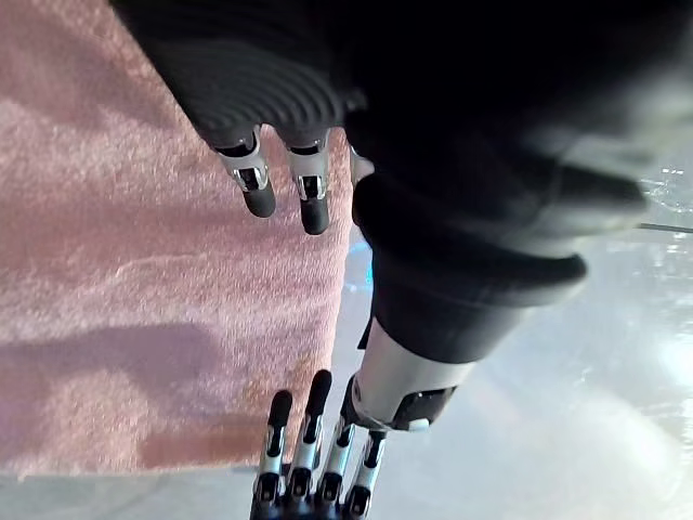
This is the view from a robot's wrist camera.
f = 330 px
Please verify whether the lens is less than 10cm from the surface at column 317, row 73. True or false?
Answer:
true
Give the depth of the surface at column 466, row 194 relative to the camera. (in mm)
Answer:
Roughly 59mm.
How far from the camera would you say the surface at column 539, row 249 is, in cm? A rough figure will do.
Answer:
Depth: 6cm.
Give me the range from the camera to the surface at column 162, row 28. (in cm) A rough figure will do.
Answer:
Depth: 7cm.
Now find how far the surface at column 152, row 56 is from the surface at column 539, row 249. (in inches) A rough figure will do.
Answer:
About 4in, straight-line.
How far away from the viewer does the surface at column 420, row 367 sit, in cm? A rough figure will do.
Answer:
Its depth is about 9cm.
